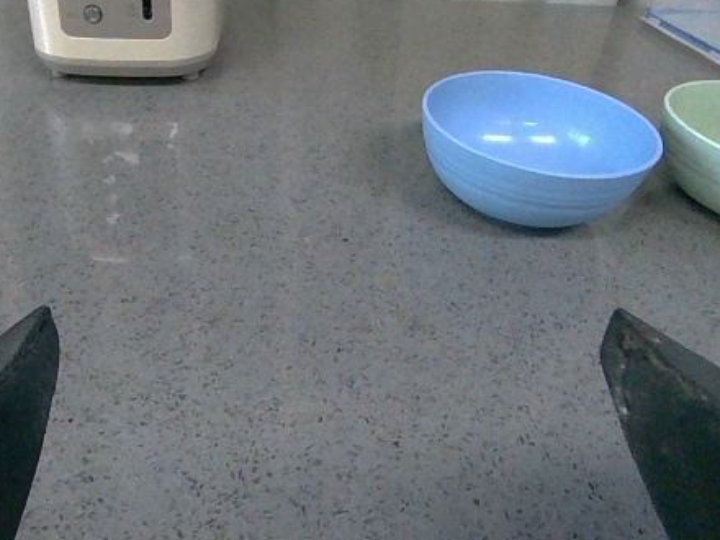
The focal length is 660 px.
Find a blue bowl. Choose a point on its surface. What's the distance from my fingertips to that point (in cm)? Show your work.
Where the fingertips would meet: at (320, 332), depth: about 10.2 cm
Blue bowl: at (537, 151), depth: about 42.1 cm
Forward = object depth - fingertip depth = 42.1 - 10.2 = 31.9 cm
Right of the fingertips: about 16.9 cm
Down from the fingertips: about -4.9 cm
Distance = sqrt(forward^2 + right^2 + down^2) = sqrt(31.9^2 + 16.9^2 + (-4.9)^2) = 36.4 cm
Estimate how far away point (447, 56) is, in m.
0.618
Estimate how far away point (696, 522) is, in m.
0.082
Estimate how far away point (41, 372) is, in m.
0.093
